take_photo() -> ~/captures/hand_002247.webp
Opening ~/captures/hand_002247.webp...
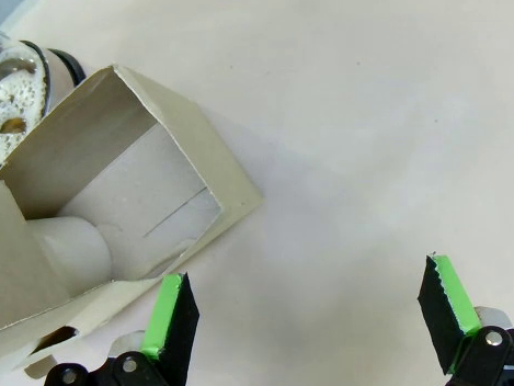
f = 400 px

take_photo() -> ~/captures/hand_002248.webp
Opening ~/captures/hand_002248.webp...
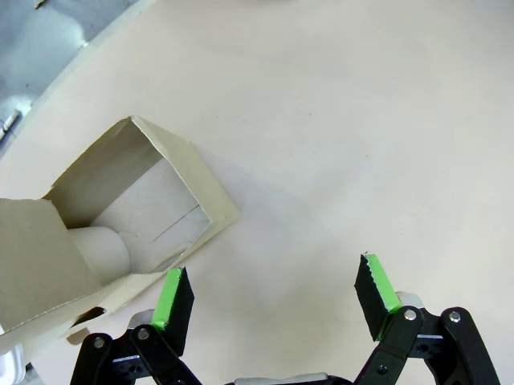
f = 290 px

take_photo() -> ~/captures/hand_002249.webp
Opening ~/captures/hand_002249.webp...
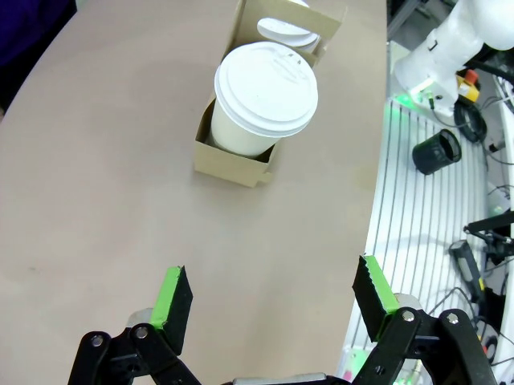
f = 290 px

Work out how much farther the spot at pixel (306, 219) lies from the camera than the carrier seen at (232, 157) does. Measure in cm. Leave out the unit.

9.1

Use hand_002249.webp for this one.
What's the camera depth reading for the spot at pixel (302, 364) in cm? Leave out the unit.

34.5

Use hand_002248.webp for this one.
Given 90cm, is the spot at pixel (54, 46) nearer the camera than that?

Nope.

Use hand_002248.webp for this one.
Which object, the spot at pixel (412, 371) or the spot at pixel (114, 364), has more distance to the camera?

spot at pixel (412, 371)

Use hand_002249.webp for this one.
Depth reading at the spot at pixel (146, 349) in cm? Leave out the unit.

8.2

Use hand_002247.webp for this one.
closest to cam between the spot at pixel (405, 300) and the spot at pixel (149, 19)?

spot at pixel (405, 300)

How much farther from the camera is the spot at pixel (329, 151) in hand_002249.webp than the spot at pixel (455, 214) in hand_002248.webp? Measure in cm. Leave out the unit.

21.3

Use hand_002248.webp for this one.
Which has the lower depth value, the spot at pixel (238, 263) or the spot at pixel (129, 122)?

spot at pixel (129, 122)

